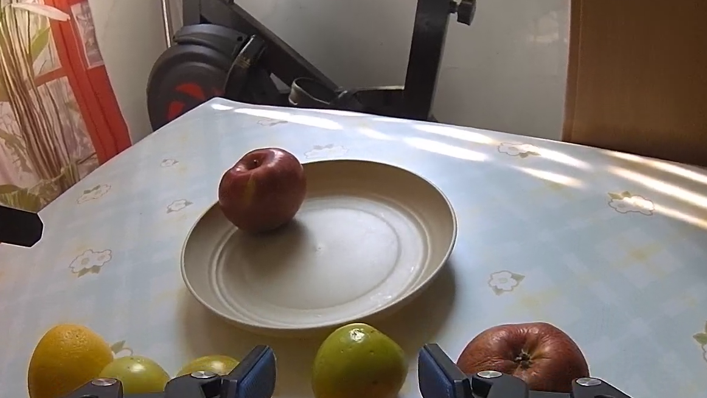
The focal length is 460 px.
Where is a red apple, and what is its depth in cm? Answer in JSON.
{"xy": [261, 193], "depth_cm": 32.8}
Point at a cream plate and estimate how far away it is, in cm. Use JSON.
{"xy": [372, 231], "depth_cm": 34.7}
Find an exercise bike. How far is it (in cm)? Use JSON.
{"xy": [223, 53], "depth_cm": 98.1}
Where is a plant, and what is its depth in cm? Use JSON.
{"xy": [10, 25], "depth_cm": 58.4}
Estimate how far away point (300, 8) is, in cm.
114.5
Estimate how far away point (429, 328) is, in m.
0.270
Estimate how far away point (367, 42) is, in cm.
113.4
